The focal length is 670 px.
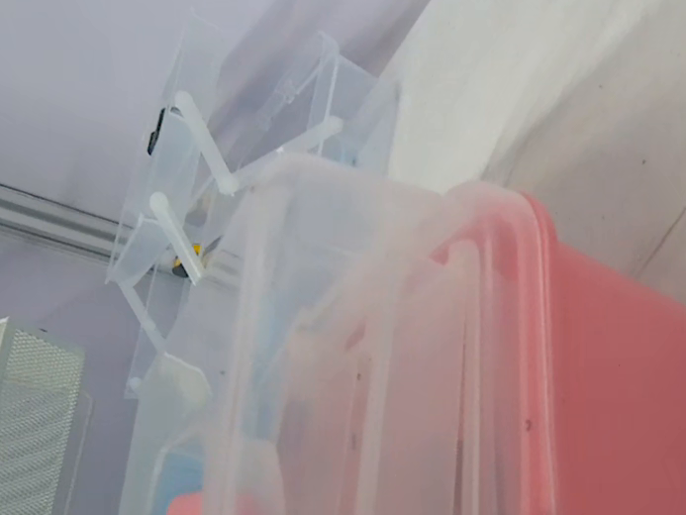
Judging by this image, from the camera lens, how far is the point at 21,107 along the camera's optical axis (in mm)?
639

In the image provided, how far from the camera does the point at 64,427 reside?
0.591m

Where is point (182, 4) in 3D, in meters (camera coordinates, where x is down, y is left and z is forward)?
(-0.159, 0.103, 0.537)

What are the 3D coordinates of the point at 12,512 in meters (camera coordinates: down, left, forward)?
(0.186, 0.246, 0.547)

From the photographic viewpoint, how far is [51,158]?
0.683 m

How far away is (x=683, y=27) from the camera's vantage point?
0.235 m

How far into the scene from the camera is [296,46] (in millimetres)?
544

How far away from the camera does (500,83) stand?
35.6 centimetres

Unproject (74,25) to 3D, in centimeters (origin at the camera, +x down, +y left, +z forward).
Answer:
(-14.8, 18.3, 56.5)

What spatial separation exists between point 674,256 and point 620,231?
0.104 ft

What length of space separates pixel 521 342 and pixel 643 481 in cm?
4.5

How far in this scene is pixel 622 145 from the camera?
0.809 feet

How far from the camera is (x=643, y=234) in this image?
220 mm

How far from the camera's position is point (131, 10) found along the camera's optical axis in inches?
21.60
